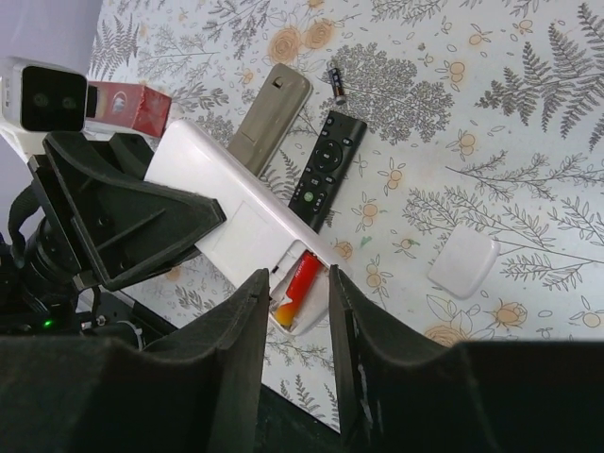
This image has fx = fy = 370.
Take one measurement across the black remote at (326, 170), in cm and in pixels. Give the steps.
True span ≈ 3.8 cm
Edges: (307, 162), (343, 178)
Apparent span = √((343 − 307)² + (178 − 162)²) = 39 px
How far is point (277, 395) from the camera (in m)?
0.364
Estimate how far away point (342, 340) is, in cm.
10.0
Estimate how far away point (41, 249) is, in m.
0.253
